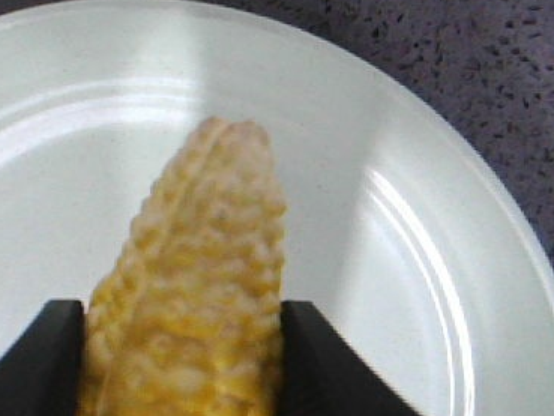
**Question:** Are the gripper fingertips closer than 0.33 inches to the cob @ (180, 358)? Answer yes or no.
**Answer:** no

